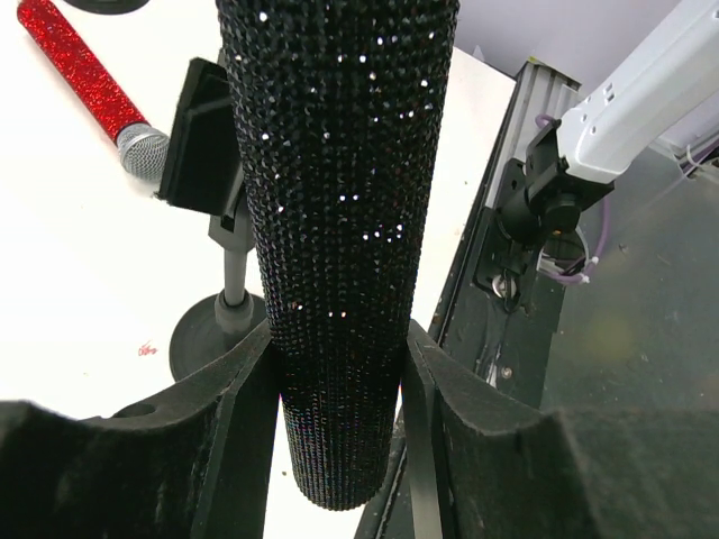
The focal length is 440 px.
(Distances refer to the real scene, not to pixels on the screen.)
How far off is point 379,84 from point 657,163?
766 mm

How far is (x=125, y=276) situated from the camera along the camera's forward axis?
0.403 m

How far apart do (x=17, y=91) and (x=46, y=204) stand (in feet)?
0.440

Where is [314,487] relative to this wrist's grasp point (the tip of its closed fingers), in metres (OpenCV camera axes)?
(-0.011, 0.057, 0.005)

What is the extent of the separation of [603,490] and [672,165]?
81.7 centimetres

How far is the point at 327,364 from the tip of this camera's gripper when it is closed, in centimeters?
4.0

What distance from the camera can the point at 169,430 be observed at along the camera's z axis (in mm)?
60

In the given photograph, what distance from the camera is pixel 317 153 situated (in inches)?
2.87

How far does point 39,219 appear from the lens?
0.400 m

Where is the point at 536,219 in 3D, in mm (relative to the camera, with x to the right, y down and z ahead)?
(188, -60, 474)

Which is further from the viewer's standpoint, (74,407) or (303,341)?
(74,407)

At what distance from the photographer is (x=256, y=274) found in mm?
438

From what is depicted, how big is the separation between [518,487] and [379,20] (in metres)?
0.062

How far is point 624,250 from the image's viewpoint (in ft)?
1.911

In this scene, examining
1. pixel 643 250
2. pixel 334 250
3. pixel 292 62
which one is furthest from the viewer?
pixel 643 250

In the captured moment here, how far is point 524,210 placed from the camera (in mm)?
485

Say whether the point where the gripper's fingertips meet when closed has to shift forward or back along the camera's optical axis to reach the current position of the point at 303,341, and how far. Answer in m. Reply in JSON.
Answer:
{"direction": "back", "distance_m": 0.043}

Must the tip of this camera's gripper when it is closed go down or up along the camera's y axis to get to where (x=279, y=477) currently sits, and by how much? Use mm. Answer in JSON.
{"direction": "down", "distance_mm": 156}

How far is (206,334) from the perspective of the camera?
0.395m

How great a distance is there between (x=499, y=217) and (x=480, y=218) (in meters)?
0.023

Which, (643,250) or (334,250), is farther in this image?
(643,250)

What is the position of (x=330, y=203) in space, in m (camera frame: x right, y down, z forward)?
(-0.006, -0.013, 0.079)

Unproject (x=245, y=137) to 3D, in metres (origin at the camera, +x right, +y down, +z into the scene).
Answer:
(-0.021, -0.025, 0.078)

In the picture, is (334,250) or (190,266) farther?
(190,266)

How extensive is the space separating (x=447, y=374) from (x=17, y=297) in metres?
0.420

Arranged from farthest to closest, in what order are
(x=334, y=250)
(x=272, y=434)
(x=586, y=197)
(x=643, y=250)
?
(x=643, y=250) > (x=586, y=197) > (x=272, y=434) > (x=334, y=250)

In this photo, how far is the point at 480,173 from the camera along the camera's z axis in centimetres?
56.7
